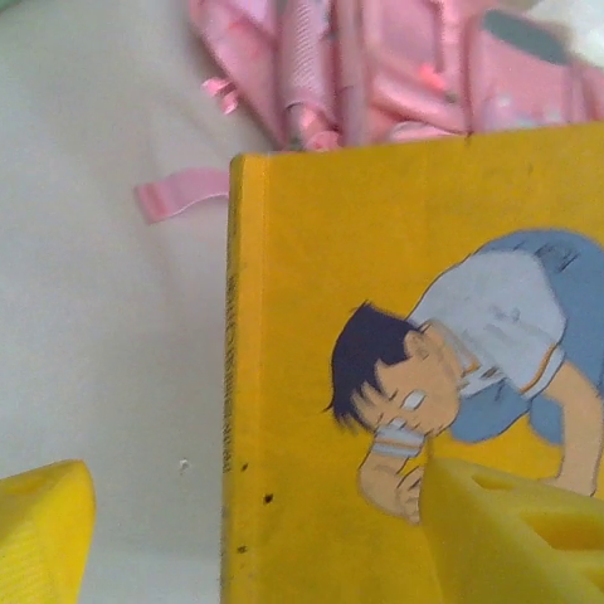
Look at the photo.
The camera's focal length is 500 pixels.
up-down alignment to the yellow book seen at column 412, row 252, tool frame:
21 millimeters up
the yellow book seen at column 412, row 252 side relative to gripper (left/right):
right
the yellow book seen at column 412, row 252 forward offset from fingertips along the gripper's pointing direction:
66 millimeters
